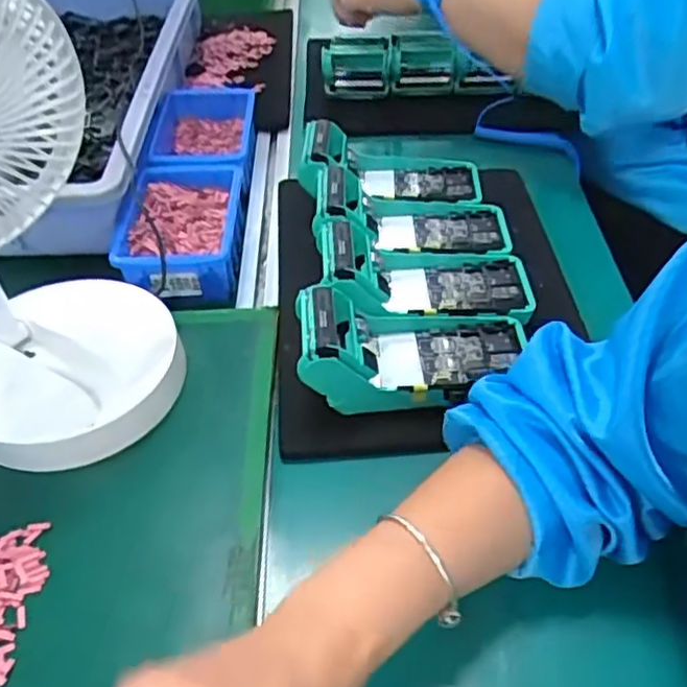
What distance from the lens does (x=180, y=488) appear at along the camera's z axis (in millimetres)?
437

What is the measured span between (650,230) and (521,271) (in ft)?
1.19

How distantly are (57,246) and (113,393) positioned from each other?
19.8 cm

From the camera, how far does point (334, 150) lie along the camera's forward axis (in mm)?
656

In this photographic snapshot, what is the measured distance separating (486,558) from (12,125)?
35.7cm

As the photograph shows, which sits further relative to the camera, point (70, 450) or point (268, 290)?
point (268, 290)

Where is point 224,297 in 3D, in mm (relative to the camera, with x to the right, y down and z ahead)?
(-102, -39, 588)

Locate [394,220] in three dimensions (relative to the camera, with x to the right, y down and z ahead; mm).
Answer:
(48, -113, 631)

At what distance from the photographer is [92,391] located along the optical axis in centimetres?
49.0

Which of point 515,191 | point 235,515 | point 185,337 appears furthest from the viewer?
point 515,191

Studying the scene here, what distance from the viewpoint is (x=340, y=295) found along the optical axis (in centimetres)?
48.3

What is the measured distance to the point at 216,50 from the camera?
893 mm

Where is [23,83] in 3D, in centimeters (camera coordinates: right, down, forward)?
(-17.9, -14.4, 39.6)

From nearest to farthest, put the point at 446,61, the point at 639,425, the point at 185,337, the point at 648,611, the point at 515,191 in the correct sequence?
the point at 639,425
the point at 648,611
the point at 185,337
the point at 515,191
the point at 446,61

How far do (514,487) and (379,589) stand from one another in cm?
9.4

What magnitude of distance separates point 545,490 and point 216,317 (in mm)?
298

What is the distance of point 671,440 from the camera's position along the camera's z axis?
320 millimetres

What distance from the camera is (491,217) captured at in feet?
2.05

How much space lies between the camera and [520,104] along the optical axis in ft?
2.55

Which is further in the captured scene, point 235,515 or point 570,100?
point 570,100

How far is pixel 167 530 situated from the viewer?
41.4cm

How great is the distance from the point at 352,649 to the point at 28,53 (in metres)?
0.35

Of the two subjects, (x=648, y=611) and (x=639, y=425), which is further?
(x=648, y=611)
